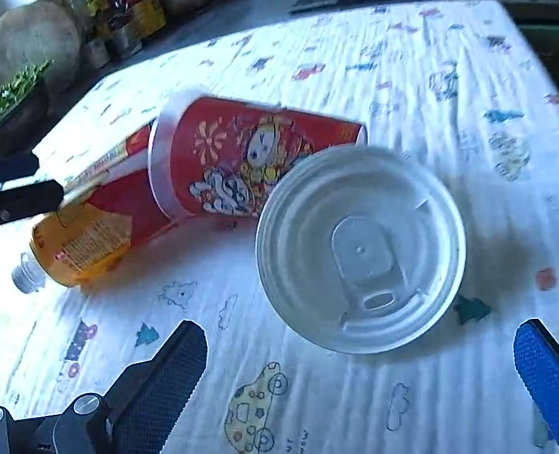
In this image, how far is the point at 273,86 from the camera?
1.287 ft

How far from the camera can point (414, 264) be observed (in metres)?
0.175

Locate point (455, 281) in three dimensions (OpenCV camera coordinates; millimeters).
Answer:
(78, 25, 158)

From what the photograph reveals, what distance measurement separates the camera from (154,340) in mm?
215

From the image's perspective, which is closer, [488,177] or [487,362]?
[487,362]

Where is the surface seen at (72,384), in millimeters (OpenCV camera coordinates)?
(-142, 102, 213)

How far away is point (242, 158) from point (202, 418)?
0.136 m

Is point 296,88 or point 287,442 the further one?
point 296,88

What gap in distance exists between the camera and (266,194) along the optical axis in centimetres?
20.8

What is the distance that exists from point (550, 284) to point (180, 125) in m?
0.217

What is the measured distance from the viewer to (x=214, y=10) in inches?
35.40

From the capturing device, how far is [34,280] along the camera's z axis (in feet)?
0.836

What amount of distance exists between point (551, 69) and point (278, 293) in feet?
2.122

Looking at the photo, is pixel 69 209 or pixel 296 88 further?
pixel 296 88

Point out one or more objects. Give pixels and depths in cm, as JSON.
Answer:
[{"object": "cup", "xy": [247, 160], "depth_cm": 20.2}, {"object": "lid", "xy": [361, 257], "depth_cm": 18.2}]

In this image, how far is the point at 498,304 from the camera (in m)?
0.157

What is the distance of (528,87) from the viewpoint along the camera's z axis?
0.262 m

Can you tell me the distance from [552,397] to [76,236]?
10.52 inches
